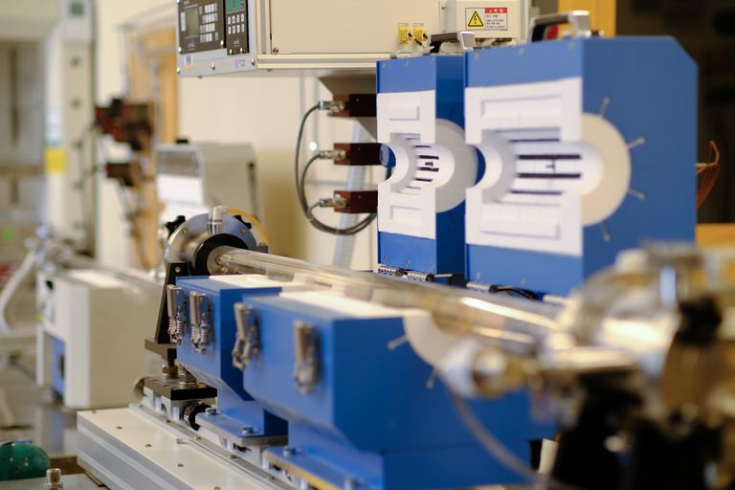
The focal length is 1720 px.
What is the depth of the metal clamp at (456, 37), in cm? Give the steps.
Opposite edges: (428, 43), (476, 40)
Actual span ~ 7.5 cm
Apparent span = sqrt((476 - 428)**2 + (43 - 40)**2) = 48 px
Distance = focal length * actual span / apparent span = 1720 * 7.5 / 48 = 268.8 cm
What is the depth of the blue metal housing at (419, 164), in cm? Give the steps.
Opposite edges: (425, 55), (426, 273)
Actual span ~ 31.5 cm
Apparent span = sqrt((426 - 425)**2 + (273 - 55)**2) = 218 px
Distance = focal length * actual span / apparent span = 1720 * 31.5 / 218 = 248.5 cm
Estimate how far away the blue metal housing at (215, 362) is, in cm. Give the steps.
Opposite edges: (230, 276), (234, 436)
Actual span ~ 22.2 cm
Apparent span = sqrt((234 - 230)**2 + (436 - 276)**2) = 160 px
Distance = focal length * actual span / apparent span = 1720 * 22.2 / 160 = 238.7 cm
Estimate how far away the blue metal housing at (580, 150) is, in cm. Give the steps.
Opposite edges: (566, 38), (566, 294)
Actual span ~ 30.9 cm
Apparent span = 294 - 38 = 256 px
Distance = focal length * actual span / apparent span = 1720 * 30.9 / 256 = 207.6 cm
